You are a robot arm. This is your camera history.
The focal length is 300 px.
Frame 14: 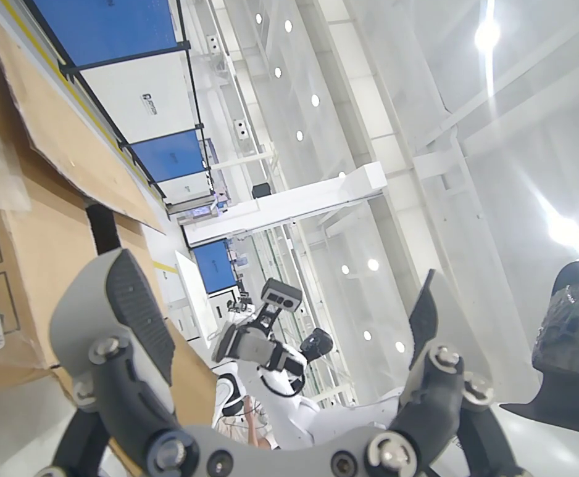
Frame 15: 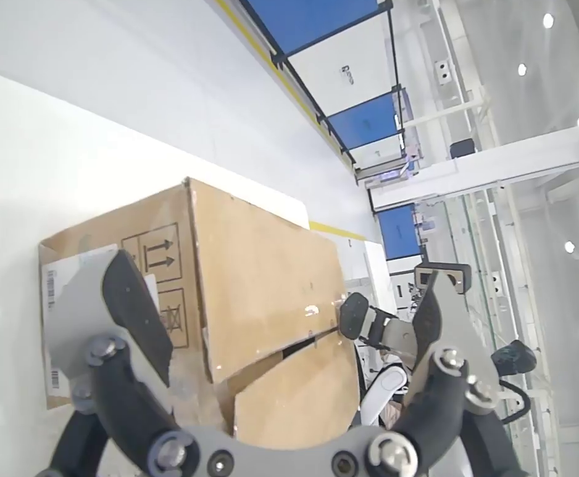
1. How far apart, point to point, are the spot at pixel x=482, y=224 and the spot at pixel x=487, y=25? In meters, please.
roughly 3.81 meters
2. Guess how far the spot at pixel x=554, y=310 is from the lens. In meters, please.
roughly 5.30 meters
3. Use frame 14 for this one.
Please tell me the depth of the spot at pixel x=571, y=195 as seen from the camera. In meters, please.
roughly 4.11 meters
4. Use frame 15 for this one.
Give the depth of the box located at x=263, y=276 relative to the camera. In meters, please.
roughly 0.22 meters
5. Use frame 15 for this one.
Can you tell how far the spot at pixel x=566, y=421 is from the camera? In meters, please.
roughly 4.96 meters
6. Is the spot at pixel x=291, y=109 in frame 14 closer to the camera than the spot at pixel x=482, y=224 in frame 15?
no
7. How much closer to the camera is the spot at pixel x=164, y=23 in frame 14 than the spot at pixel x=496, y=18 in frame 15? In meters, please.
3.03 meters
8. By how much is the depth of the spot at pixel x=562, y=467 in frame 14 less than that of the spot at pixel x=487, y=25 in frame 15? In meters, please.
5.24 meters
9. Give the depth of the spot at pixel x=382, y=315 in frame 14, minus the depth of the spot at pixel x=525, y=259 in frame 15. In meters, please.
1.48 meters
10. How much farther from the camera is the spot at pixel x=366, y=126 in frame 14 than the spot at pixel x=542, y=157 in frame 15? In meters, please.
1.69 meters
